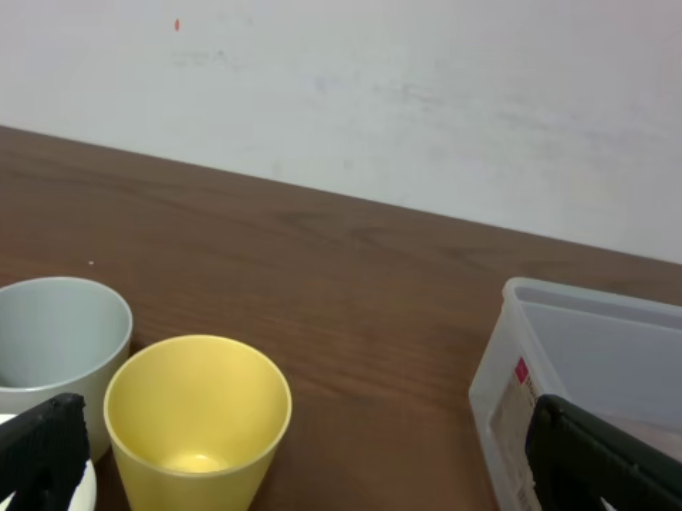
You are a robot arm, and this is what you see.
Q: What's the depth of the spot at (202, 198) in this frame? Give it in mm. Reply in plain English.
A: The spot at (202, 198) appears at a camera distance of 520 mm.
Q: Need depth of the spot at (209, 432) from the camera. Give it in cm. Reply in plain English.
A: The distance from the camera to the spot at (209, 432) is 24.4 cm.
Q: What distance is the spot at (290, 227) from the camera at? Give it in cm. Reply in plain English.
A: The z-distance from the camera to the spot at (290, 227) is 50.7 cm.
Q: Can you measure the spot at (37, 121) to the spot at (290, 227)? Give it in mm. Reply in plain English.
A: The actual distance between the spot at (37, 121) and the spot at (290, 227) is close to 375 mm.
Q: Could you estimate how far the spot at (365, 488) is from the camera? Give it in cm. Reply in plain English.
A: Along the camera's viewing axis, the spot at (365, 488) is 26.4 cm out.
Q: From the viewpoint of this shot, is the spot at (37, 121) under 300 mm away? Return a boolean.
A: False
